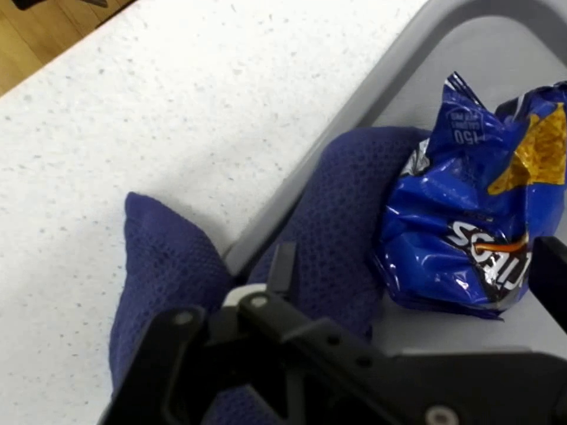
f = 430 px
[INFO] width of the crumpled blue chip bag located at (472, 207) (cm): 8.4
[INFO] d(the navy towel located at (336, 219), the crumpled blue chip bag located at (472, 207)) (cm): 6.4
